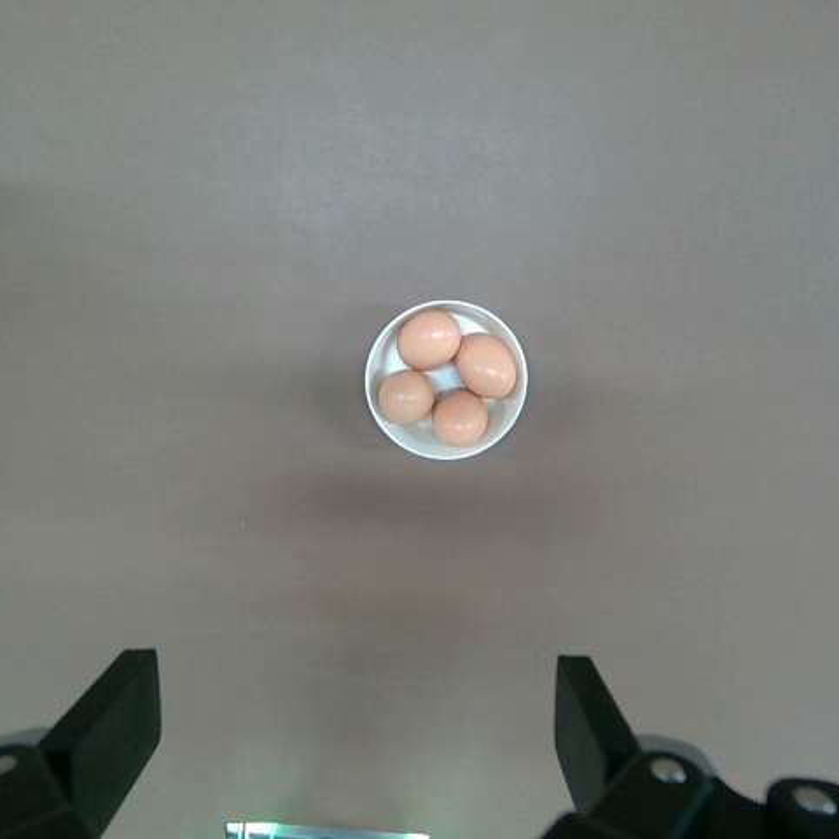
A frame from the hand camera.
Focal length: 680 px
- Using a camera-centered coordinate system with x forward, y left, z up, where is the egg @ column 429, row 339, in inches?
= (19.3, -0.6, 2.3)
